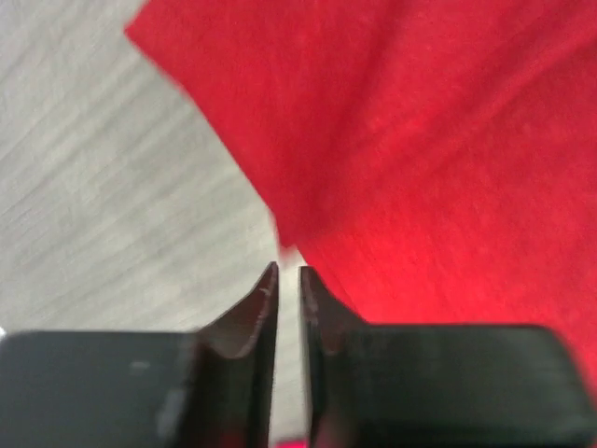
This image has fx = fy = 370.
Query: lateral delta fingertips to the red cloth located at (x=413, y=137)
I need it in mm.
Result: 59 right
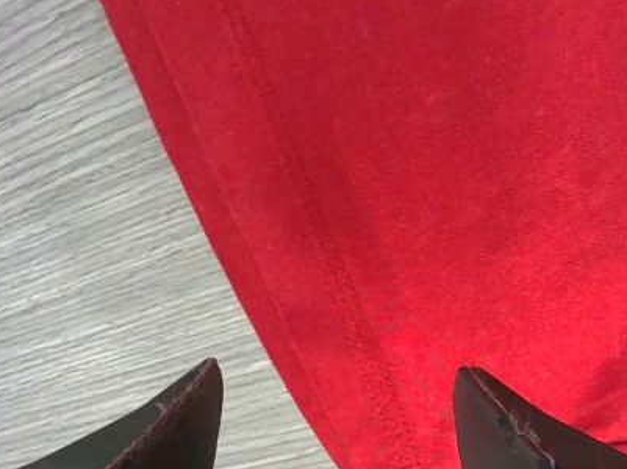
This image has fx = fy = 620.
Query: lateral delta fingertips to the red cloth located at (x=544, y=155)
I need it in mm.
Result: 54 right
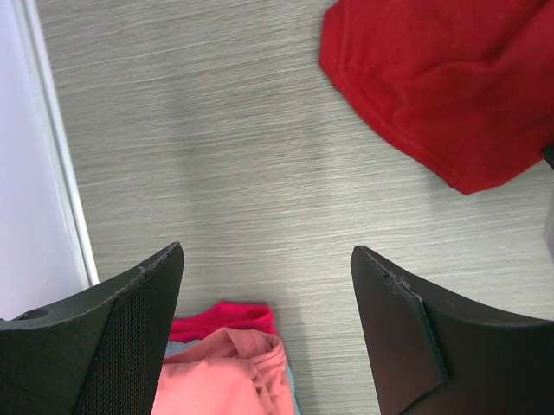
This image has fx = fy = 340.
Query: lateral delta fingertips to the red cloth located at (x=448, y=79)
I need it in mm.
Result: 157 right
